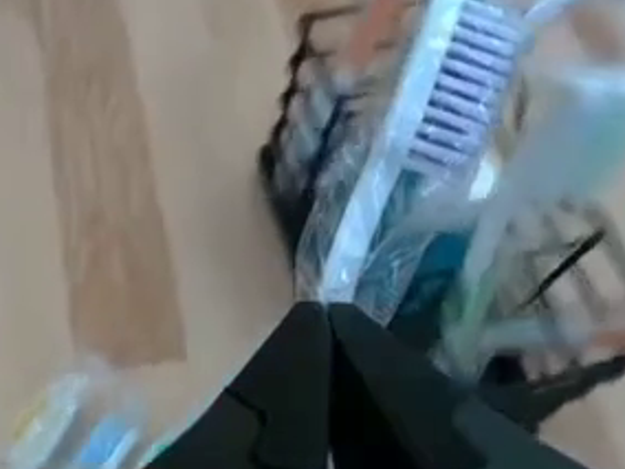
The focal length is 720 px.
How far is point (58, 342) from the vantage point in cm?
28.6

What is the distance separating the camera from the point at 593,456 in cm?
31.1

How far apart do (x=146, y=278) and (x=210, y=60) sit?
131mm

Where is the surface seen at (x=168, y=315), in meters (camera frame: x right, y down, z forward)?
(-0.062, 0.035, 0.302)

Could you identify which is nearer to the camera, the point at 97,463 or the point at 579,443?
the point at 97,463

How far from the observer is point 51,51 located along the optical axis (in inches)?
14.07

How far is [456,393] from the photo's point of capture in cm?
7.6

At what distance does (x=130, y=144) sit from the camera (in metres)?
0.339

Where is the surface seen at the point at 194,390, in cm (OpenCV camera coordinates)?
(-4.8, 6.3, 28.9)

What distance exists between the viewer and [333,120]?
0.888ft

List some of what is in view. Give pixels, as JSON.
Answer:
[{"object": "clear-wrapped toothbrush", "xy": [421, 120]}]

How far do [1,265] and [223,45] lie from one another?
167mm

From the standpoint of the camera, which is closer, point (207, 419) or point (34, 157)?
point (207, 419)

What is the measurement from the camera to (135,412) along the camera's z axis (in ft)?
0.919

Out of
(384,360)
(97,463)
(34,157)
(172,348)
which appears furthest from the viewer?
(34,157)

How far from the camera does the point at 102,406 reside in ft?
0.913

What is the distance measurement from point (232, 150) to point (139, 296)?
8.9 centimetres
